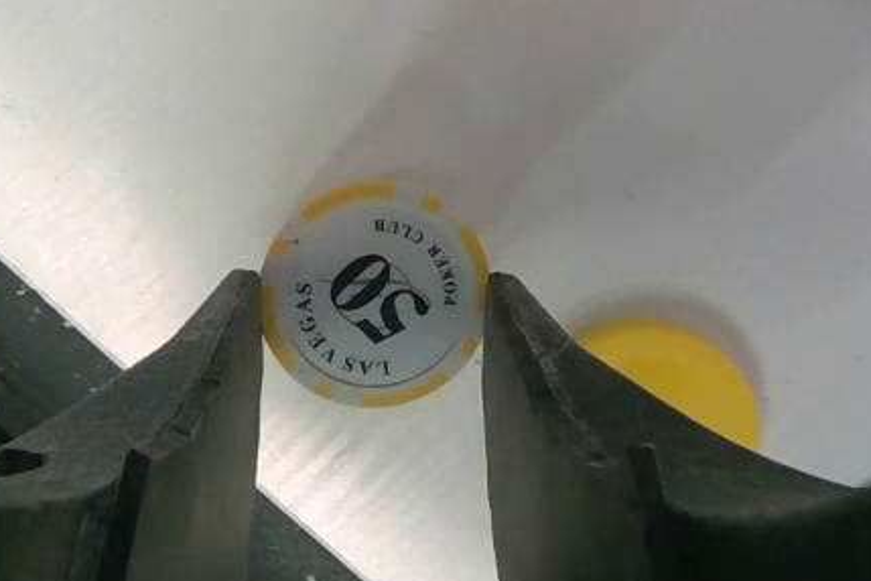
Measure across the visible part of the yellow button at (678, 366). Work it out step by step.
Actual size ≈ 3.6 cm
Endpoints: (609, 323), (761, 418)
Size in pixels = √((761 − 609)² + (418 − 323)²) = 179 px
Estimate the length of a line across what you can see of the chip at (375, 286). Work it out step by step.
Actual size ≈ 3.9 cm
Endpoints: (375, 181), (375, 407)
Size in pixels = 407 − 181 = 226 px
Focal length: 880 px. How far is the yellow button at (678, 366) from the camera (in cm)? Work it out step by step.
Distance from the camera = focal length × actual size ÷ size in pixels = 880 × 3.6 ÷ 179 = 17.7 cm
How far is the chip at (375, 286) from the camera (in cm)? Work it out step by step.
Distance from the camera = focal length × actual size ÷ size in pixels = 880 × 3.9 ÷ 226 = 15.2 cm
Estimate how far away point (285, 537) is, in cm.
18.7
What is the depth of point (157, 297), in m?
0.160
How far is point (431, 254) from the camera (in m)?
0.147
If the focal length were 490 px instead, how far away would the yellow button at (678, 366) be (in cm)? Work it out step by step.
Distance from the camera = focal length × actual size ÷ size in pixels = 490 × 3.6 ÷ 179 = 9.9 cm
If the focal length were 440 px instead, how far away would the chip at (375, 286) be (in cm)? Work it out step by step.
Distance from the camera = focal length × actual size ÷ size in pixels = 440 × 3.9 ÷ 226 = 7.6 cm
